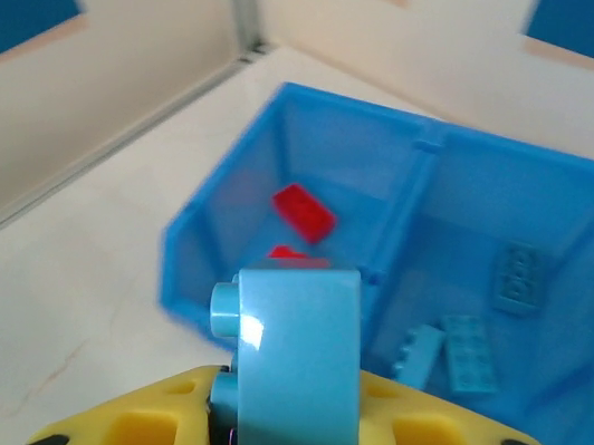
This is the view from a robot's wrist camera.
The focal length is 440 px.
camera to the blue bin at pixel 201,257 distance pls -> About 369 millimetres from the camera.
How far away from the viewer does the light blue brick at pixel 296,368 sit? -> Estimated at 69 millimetres.
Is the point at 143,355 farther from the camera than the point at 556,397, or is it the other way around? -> The point at 143,355 is the farther one.
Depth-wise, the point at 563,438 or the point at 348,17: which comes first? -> The point at 563,438 is closer.
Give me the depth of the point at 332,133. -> Depth: 439 millimetres.
